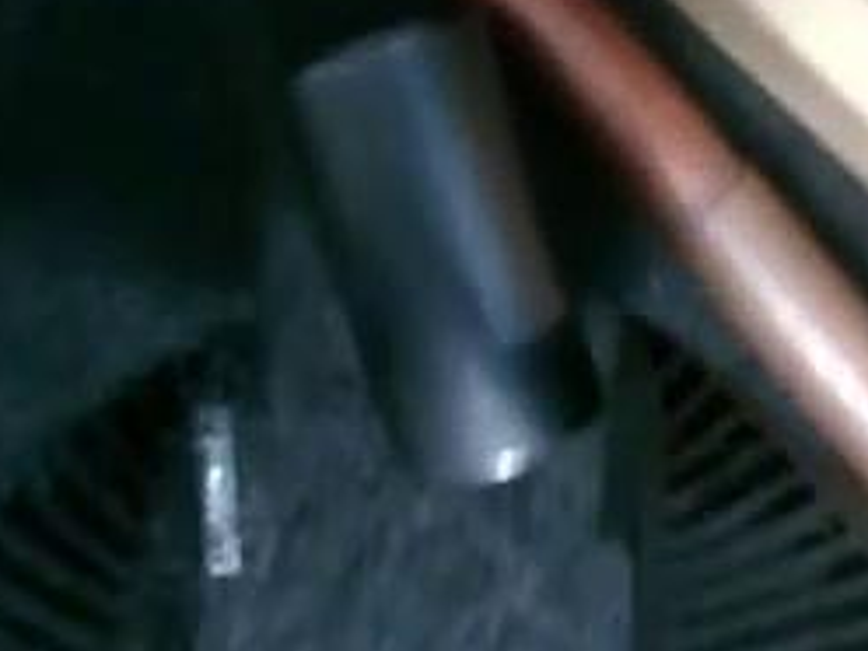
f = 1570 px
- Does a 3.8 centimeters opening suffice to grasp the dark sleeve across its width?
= Yep.
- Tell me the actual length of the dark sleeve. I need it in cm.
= 3.6
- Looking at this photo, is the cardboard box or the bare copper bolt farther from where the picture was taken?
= bare copper bolt
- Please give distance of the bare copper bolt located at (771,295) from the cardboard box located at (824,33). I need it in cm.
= 3.3
